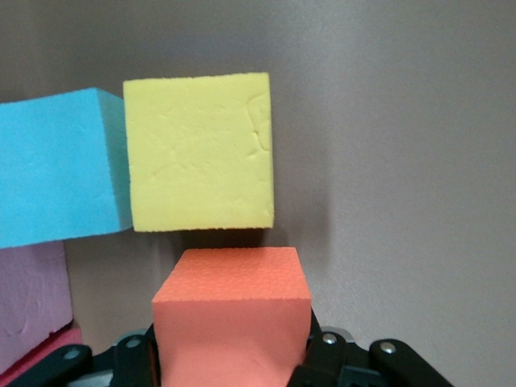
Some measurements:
The yellow block at (199,141) is roughly 5.8 cm across.
The camera is separated from the yellow block at (199,141) by 12.5 cm.
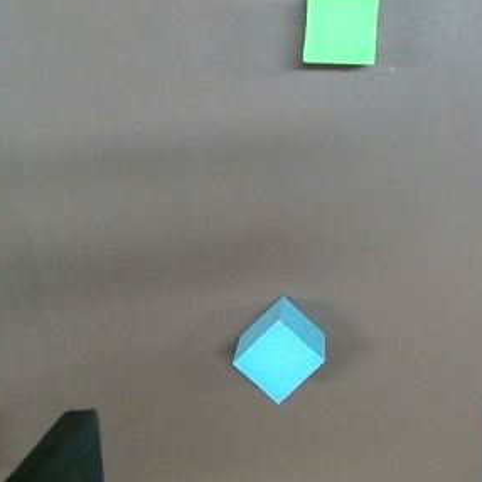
The light blue block at (283,348) is roughly 7.6 cm across.
The camera is separated from the small matte green cube at (342,19) by 53.5 cm.
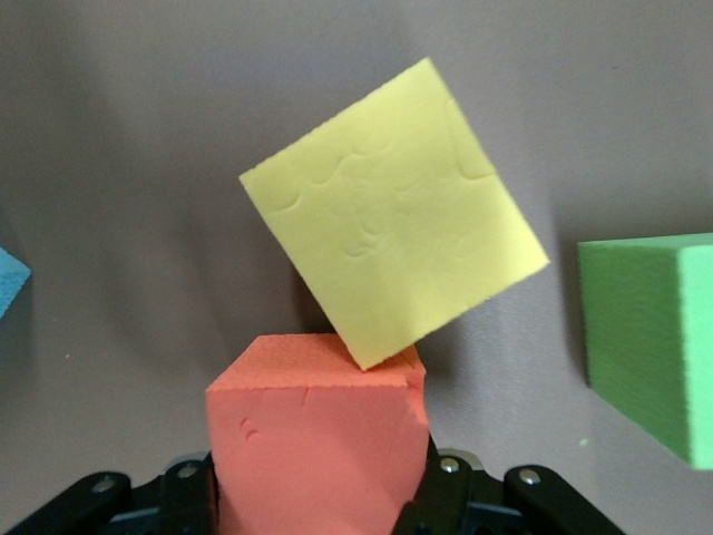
The camera is separated from the orange block at (320,440) by 10.7 cm.
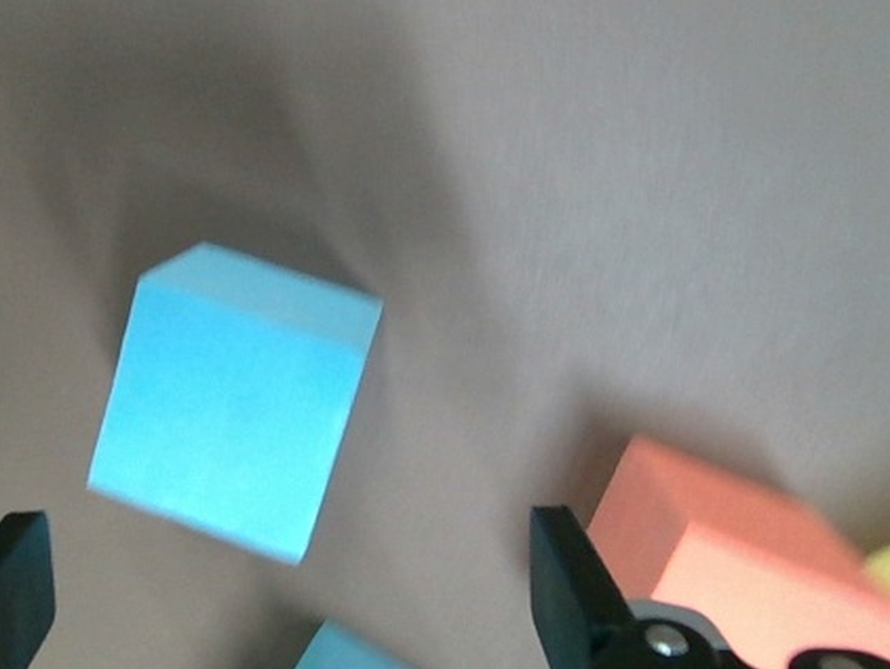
The camera is separated from the light blue foam cube at (241,361) by 20.5 cm.
